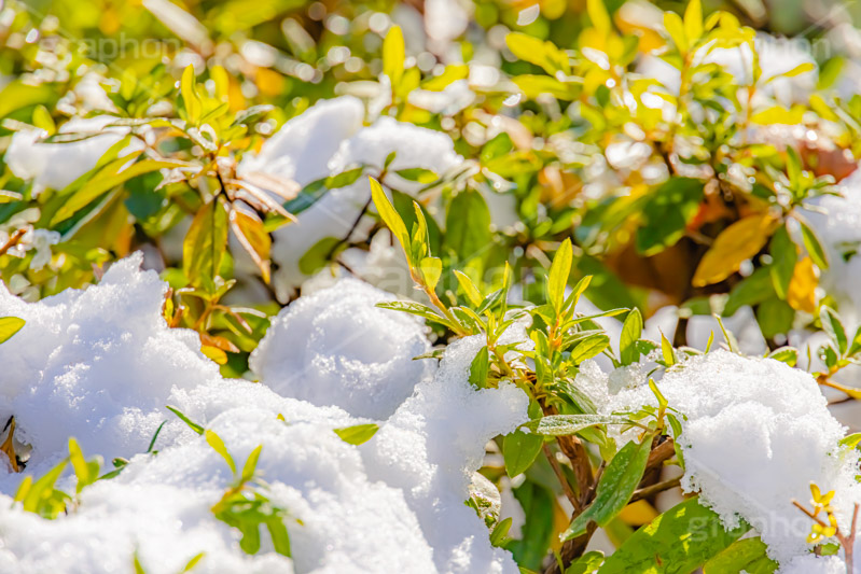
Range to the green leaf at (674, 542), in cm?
38.5 cm from the camera.
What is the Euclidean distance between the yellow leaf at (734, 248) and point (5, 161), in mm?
I get 297 mm.
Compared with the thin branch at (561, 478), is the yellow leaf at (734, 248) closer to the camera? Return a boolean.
false
